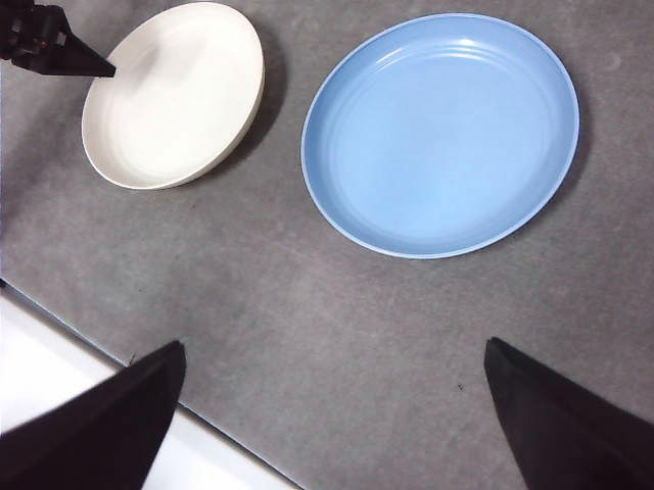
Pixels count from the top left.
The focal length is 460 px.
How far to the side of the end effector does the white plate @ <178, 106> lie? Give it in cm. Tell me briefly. 15.5 cm left.
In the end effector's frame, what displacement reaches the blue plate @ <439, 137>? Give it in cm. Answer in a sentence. Go 8.1 cm right, 1.9 cm up and 26.2 cm forward.
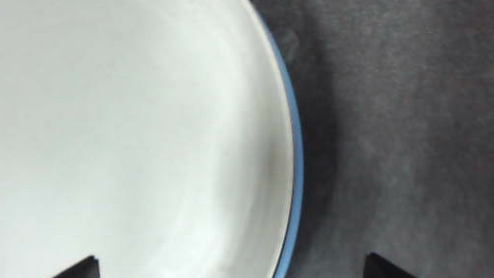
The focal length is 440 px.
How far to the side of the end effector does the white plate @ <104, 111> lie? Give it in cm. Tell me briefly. 5.7 cm left.
